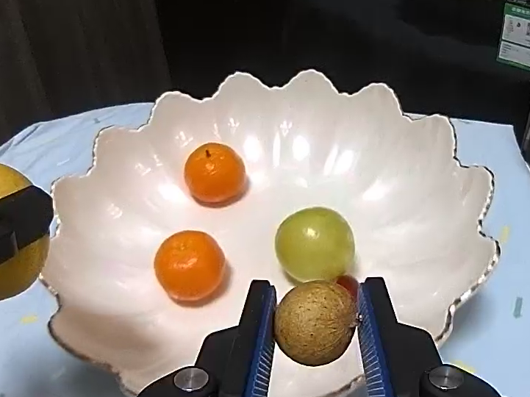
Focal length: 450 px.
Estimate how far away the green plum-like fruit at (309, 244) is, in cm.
27.7
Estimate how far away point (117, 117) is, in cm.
46.6
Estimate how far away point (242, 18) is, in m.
0.605
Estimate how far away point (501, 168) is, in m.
0.364
